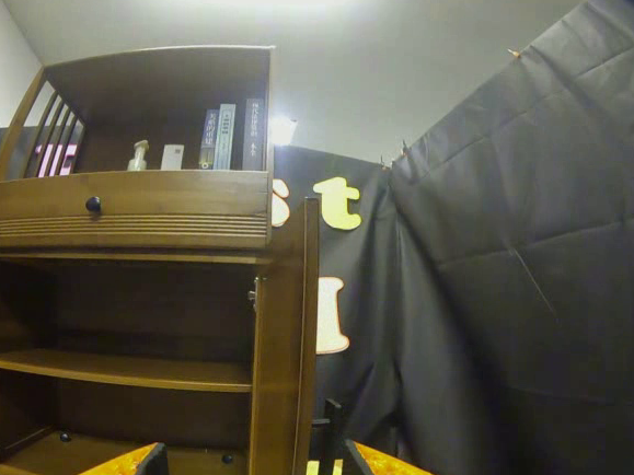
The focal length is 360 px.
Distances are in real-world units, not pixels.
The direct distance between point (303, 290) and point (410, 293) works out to 42.5in.
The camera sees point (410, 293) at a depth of 49.2in.
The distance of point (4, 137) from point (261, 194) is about 23.4in.
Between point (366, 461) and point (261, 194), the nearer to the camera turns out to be point (366, 461).
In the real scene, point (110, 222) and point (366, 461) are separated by 20.6in, point to point.
